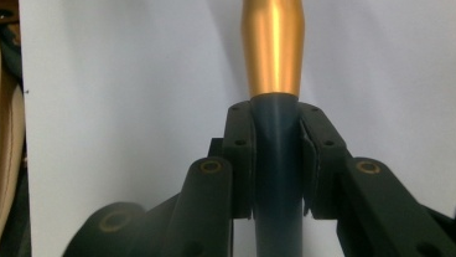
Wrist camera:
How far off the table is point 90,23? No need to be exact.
approximately 0cm

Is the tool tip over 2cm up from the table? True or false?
true

